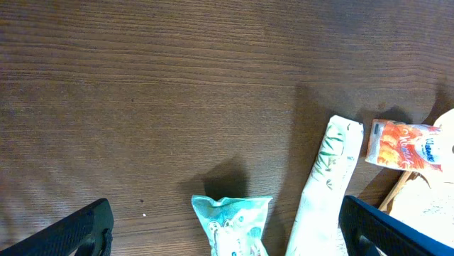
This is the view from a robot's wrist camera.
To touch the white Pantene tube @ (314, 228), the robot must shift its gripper 96 millimetres to the right, 136 millimetres down and 106 millimetres forward.
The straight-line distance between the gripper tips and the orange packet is 256 millimetres.
